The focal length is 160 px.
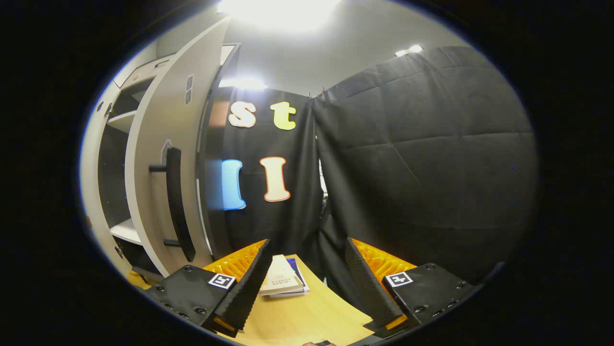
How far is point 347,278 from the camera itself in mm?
749

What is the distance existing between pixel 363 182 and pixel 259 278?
2.303ft

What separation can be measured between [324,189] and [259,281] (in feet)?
3.244

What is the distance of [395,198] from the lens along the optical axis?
56.5 cm

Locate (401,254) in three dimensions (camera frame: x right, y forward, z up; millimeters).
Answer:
(413, 501, -391)

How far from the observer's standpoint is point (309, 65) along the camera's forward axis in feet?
4.172

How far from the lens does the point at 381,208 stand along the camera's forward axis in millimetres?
625

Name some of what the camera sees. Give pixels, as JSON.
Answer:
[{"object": "wooden table", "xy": [307, 320]}]

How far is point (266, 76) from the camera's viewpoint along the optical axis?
1.300 meters

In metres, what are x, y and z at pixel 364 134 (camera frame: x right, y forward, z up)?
(0.286, 0.704, 0.242)

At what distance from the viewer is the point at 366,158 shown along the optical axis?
2.293 ft

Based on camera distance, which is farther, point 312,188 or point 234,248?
point 312,188

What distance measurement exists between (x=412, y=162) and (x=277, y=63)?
1.634 meters

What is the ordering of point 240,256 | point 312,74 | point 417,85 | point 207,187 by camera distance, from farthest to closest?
point 312,74
point 417,85
point 207,187
point 240,256

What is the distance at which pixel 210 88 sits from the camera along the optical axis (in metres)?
0.271

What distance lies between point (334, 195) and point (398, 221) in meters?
0.438

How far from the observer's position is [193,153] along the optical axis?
26.5 cm
